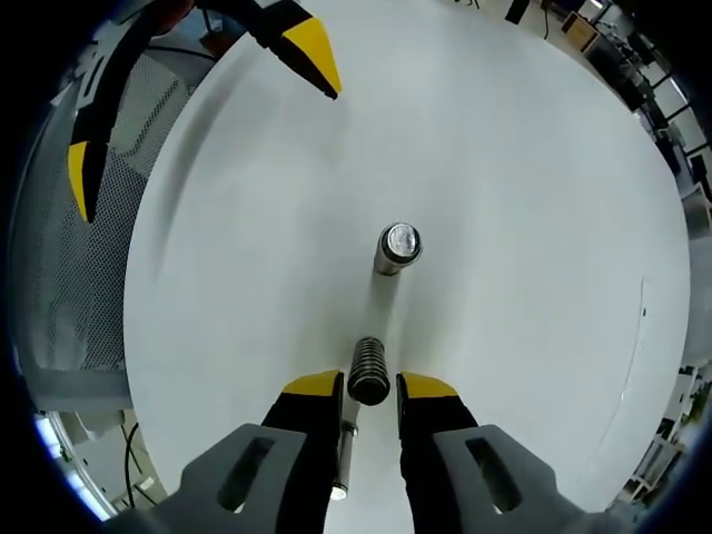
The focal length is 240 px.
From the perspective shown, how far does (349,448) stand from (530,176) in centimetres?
22.3

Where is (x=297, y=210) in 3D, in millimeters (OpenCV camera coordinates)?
(-41, -37, 136)

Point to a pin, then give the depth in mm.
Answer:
(399, 240), 76 mm

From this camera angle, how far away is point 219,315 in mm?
131

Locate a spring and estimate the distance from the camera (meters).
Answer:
(367, 371), 0.084 meters

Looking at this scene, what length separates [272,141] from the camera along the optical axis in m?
0.140

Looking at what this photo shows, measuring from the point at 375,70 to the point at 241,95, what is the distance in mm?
120

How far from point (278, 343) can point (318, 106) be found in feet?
0.550

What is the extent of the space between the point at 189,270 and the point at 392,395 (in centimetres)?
15.9

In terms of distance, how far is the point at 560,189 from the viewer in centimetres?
13.7

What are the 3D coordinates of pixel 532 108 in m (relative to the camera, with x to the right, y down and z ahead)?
(0.164, -0.161, 0.144)

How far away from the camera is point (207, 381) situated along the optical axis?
0.127m

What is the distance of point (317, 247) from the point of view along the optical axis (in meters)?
0.134

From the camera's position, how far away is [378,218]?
0.443 ft

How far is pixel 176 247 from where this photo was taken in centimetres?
13.5

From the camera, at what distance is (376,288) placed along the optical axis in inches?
5.20
